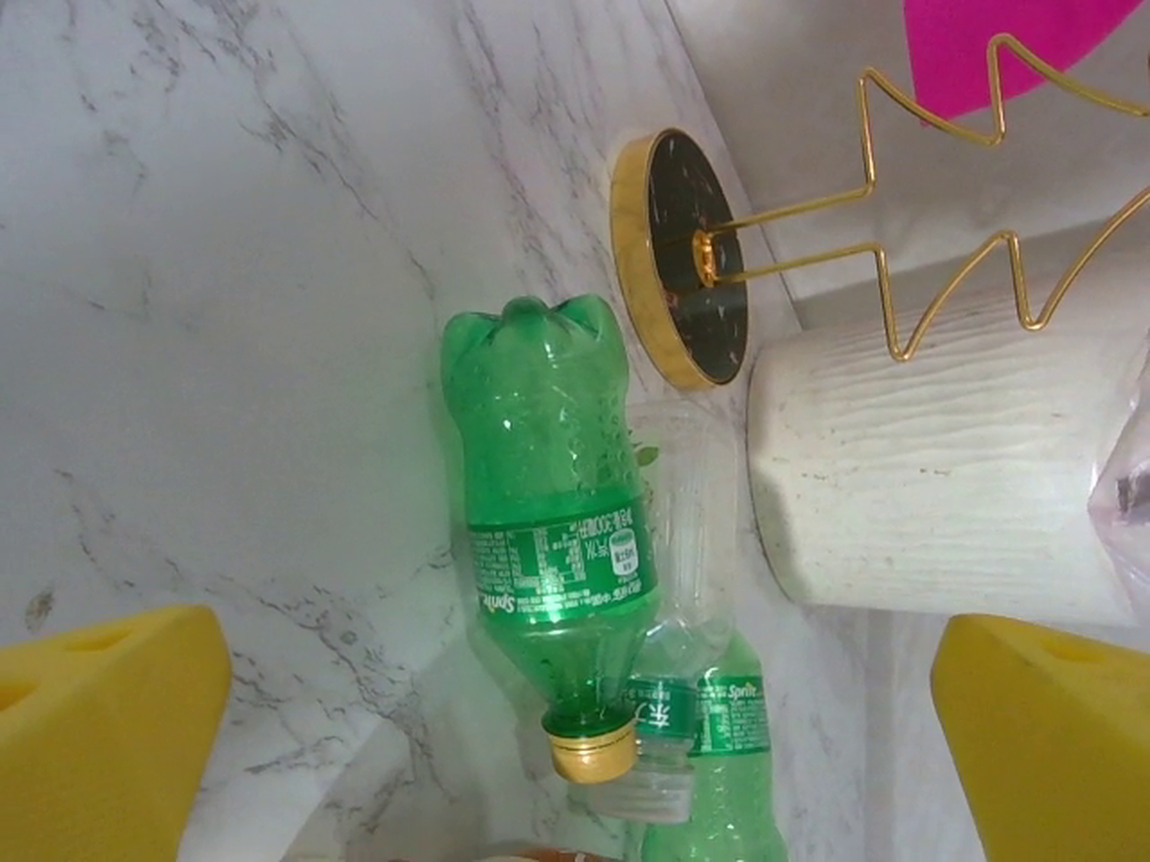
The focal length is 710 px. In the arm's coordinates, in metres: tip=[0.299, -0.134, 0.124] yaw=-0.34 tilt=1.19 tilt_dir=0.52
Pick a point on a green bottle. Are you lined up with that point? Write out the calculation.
Green bottle: at (541, 487)
Where the gripper would land if lowered straight down: (136, 627)
Offset right in the image ≈ 0.092 m
Offset up in the image ≈ 0.043 m
Image right, in the arm's axes = (cos(yaw), sin(yaw)) = (cos(-0.34), sin(-0.34)) = (0.943, -0.333)
Image up, in the arm's axes = (-sin(yaw), cos(yaw)) = (0.333, 0.943)
Move = offset right · image right + offset up · image up = 0.092 · (0.943, -0.333) + 0.043 · (0.333, 0.943) = (0.101, 0.010) m
New position = tip + move = (0.299, -0.134) + (0.101, 0.010) = (0.400, -0.124) m
Length of the move = √(0.101² + 0.010²) = 0.101 m
Lined up (within 0.02 m)? 0.101 ≥ 0.02, so no
